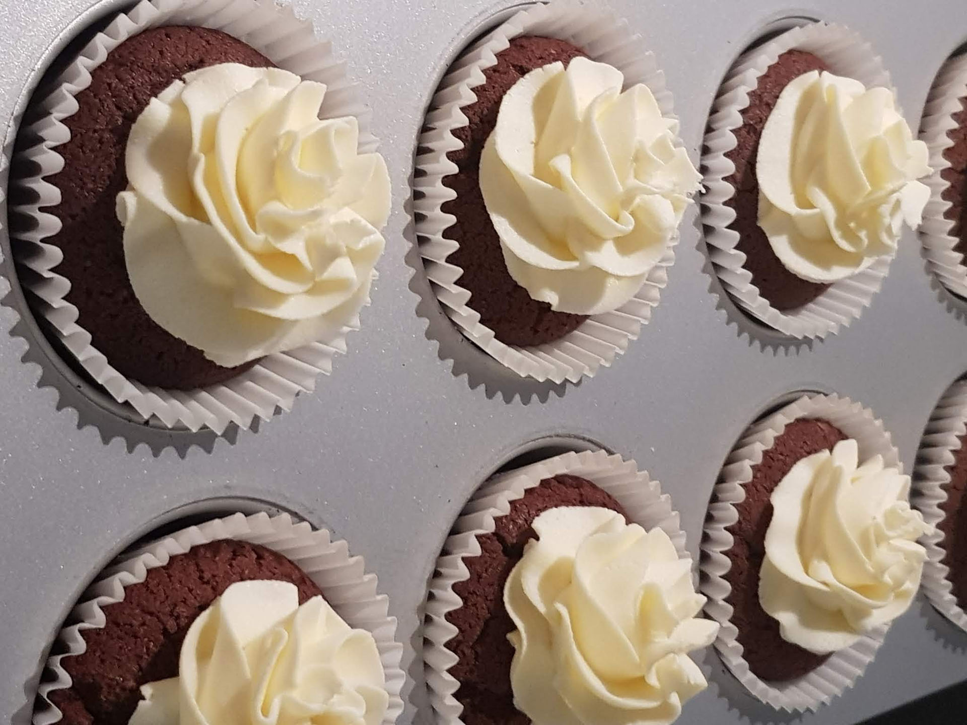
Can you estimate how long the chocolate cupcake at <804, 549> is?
about 2.7 inches
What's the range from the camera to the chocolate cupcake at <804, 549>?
about 13.3 inches
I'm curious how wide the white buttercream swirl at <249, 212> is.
about 1.9 inches
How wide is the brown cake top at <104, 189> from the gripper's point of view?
about 2.2 inches
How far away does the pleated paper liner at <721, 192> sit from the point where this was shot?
about 13.1 inches
